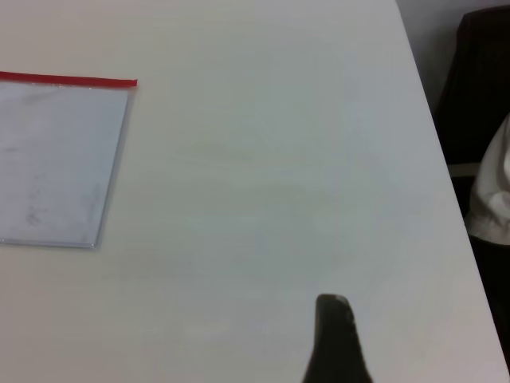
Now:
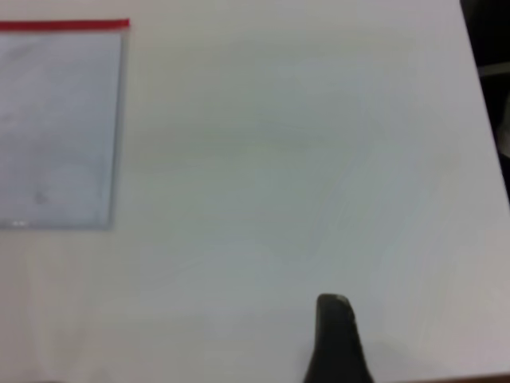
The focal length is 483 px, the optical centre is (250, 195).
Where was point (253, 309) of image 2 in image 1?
[229, 333]
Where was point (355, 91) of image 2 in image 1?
[332, 149]
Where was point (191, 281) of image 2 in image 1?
[170, 303]
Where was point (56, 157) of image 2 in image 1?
[53, 184]
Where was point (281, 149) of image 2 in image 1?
[264, 191]
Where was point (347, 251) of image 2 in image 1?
[322, 284]
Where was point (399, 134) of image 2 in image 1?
[371, 186]
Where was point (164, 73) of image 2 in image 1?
[163, 122]
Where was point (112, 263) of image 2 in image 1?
[94, 282]
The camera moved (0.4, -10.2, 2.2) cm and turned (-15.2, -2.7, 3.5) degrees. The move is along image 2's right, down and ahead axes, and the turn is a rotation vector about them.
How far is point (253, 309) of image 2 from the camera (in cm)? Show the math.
Same point in image 1: (229, 333)
Lens distortion: small
Corrected for the turn = (229, 333) rotated by (15.2, 2.7, -3.5) degrees = (257, 202)
Disparity in y = 202 − 309 = -107 px
Pixels from centre = 202 − 195 = 7 px
Depth = (focal length × move down − pixels from centre × move ahead) / disparity = (483 × (-10.2) − 7 × 2.2) / (-107) = (-4926.6 − 15.4) / (-107) = -4942 / (-107) = 46.2 cm
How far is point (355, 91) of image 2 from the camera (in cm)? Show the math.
Same point in image 1: (332, 149)
Lens distortion: small
Corrected for the turn = (332, 149) rotated by (15.2, 2.7, -3.5) degrees = (355, 6)
Disparity in y = 6 − 91 = -85 px
Pixels from centre = 6 − 195 = -189 px
Depth = (focal length × move down − pixels from centre × move ahead) / disparity = (483 × (-10.2) − (-189) × 2.2) / (-85) = (-4926.6 − (-415.8)) / (-85) = -4510.8 / (-85) = 53.1 cm
